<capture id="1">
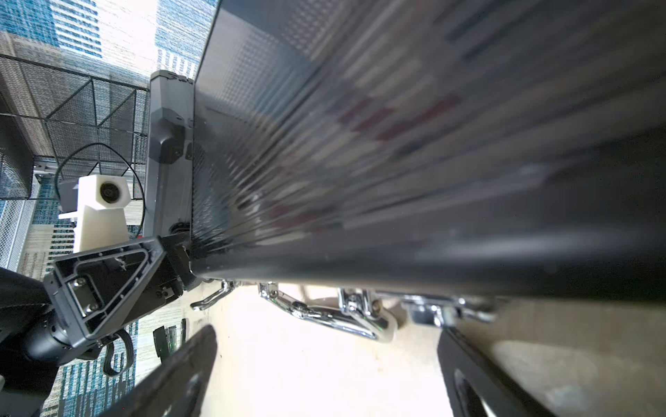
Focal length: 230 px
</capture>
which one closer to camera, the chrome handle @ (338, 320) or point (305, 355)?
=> The chrome handle @ (338, 320)
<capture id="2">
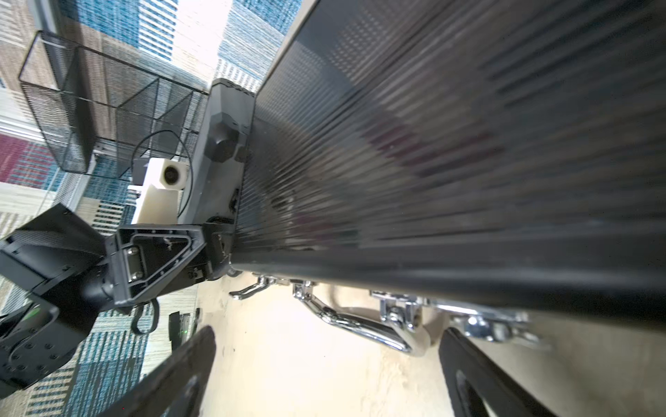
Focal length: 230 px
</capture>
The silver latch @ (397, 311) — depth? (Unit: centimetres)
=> 11 centimeters
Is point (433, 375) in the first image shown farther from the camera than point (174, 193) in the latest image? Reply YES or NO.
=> NO
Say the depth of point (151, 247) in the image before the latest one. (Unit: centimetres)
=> 20 centimeters
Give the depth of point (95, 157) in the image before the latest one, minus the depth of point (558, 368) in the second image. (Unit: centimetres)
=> 59 centimeters
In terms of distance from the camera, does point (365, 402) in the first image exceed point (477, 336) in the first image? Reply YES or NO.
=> YES
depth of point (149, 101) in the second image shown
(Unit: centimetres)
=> 62 centimeters
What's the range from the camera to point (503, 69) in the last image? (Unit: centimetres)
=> 7 centimeters
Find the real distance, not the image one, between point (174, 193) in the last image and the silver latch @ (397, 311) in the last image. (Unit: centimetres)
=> 28 centimeters
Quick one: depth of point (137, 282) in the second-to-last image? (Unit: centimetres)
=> 19 centimeters
